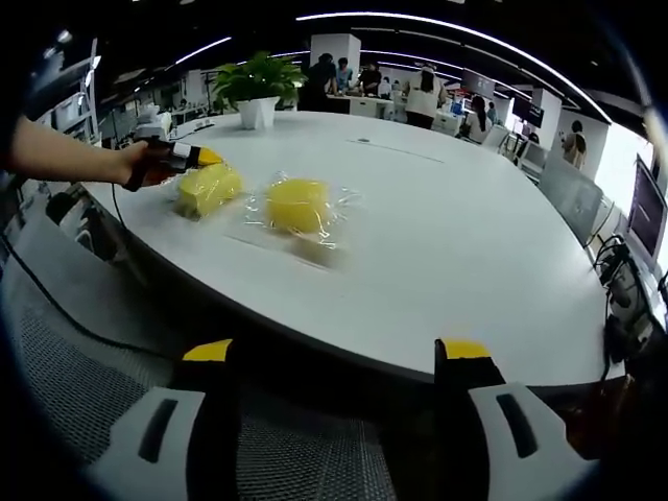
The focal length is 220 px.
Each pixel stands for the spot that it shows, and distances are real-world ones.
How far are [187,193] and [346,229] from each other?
0.25 m

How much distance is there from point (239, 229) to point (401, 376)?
0.25 m

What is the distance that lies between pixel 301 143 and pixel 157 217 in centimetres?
42.5

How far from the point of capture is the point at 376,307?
0.633 feet

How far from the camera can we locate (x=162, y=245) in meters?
0.24

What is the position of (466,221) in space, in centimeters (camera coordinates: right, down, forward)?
(21.1, -4.0, 31.1)

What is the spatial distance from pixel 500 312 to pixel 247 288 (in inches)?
10.58

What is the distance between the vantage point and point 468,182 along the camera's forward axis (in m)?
0.44

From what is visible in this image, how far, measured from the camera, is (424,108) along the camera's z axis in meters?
2.07

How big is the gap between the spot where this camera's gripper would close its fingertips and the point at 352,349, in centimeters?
4.3

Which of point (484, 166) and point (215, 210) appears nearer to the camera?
point (215, 210)

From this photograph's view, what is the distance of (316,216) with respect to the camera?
10.10 inches

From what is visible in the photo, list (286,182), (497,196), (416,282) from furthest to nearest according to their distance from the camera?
(497,196)
(286,182)
(416,282)

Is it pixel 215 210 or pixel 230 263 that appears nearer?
pixel 230 263

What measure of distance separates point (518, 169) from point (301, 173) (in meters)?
0.95

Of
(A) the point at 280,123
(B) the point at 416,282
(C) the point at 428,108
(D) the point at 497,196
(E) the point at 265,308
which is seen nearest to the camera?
(E) the point at 265,308

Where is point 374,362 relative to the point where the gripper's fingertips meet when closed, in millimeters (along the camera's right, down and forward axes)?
(19, 37, 28)

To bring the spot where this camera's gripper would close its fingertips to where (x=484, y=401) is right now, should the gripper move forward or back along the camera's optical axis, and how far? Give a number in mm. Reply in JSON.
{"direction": "back", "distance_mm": 79}

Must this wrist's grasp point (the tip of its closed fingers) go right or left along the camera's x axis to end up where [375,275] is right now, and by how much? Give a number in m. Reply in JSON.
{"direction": "right", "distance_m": 0.029}

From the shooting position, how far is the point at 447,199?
14.16 inches

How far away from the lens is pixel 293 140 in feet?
1.93

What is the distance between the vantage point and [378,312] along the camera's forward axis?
18.8 centimetres

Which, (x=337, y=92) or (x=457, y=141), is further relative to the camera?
(x=337, y=92)

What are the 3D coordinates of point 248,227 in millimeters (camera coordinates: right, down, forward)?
(-113, -25, 271)

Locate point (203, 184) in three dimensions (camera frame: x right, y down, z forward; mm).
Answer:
(-201, -94, 281)

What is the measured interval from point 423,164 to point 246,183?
411mm

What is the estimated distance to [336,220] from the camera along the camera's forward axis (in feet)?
0.95
